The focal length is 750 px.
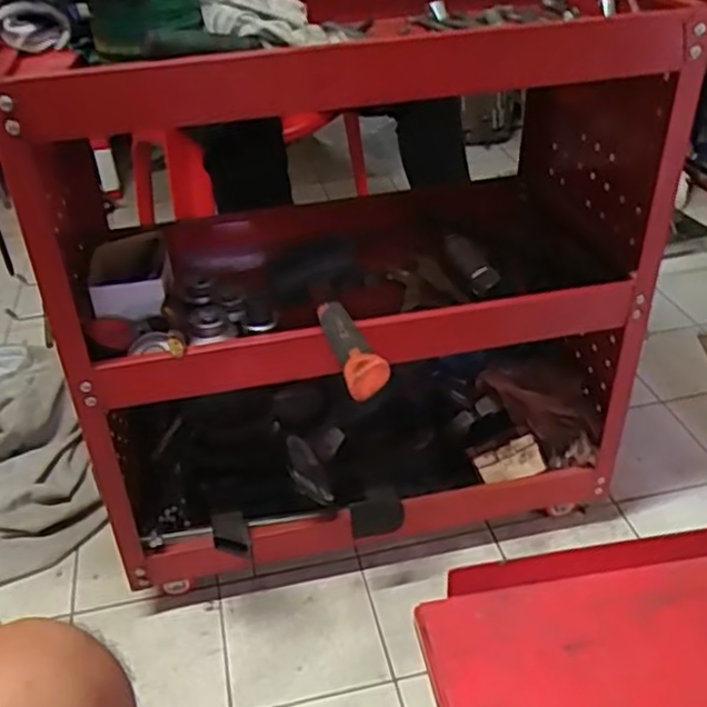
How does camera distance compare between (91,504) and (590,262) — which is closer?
(590,262)

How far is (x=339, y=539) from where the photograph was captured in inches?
38.32

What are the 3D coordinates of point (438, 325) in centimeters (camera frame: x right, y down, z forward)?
(9.6, -3.2, 85.3)

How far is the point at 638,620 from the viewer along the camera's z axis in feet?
2.007

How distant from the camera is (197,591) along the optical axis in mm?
1022

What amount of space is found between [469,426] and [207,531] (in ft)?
1.307

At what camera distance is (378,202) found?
1122mm

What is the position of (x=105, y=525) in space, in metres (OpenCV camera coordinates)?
(-0.358, 0.247, 1.086)

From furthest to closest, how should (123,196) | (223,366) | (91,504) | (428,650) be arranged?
(123,196)
(91,504)
(223,366)
(428,650)

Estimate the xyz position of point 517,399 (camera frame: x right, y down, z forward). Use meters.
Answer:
(0.234, 0.066, 1.075)

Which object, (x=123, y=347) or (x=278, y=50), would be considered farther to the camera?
(x=123, y=347)

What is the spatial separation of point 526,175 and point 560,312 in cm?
35.0

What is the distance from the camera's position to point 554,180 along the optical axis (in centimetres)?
109.3

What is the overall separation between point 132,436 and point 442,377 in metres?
0.464

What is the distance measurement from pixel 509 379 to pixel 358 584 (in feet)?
1.180

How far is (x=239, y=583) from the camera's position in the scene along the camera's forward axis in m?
1.043

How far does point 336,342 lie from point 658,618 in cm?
38.5

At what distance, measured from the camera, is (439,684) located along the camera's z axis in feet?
1.860

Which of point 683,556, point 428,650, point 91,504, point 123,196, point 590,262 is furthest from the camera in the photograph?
point 123,196

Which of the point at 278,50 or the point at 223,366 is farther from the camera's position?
the point at 223,366

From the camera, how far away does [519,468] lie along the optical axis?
1030mm

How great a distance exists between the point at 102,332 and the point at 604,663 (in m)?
0.595

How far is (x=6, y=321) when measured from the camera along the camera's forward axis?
1515mm
